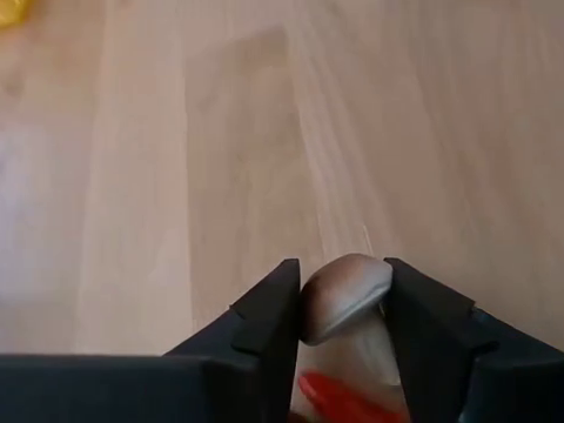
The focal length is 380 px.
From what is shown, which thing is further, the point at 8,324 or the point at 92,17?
the point at 92,17

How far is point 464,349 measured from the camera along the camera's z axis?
0.06 metres

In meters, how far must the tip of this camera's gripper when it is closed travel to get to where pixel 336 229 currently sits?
0.02

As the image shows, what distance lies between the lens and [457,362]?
0.06 meters

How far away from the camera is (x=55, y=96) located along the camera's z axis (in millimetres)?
195

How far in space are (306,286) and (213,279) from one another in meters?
0.04

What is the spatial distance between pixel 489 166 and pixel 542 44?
52 mm

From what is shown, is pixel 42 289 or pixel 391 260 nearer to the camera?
pixel 391 260

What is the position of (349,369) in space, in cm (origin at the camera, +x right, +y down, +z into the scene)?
(1.9, 4.5, 10.7)

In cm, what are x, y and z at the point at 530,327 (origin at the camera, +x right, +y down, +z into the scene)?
(6.7, 3.1, 9.7)

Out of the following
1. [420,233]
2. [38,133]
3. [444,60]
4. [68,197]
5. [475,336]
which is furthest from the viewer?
[38,133]

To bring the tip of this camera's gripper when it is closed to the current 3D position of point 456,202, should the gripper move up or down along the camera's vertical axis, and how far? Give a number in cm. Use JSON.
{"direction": "up", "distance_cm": 2.3}

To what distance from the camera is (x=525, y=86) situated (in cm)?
12.2

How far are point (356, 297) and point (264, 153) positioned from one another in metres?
0.07

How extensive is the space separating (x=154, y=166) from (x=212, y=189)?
30mm

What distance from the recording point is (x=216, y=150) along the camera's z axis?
0.15 meters

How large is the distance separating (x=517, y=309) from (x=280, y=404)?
0.233ft

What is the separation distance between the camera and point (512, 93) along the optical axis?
12.2 centimetres

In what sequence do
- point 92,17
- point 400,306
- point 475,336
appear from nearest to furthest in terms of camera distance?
point 475,336
point 400,306
point 92,17

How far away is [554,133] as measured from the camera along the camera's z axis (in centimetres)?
11.3

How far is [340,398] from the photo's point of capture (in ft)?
0.34

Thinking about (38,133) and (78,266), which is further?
(38,133)

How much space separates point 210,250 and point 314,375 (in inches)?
2.17

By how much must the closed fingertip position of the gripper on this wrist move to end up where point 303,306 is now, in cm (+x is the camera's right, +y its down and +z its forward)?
(-1.3, 0.3, -1.3)

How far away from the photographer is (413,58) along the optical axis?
0.459 ft

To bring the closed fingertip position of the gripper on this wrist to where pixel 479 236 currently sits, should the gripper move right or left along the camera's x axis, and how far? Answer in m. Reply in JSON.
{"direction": "right", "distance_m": 0.041}

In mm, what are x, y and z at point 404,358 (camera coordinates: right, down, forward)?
(30, 36, 90)
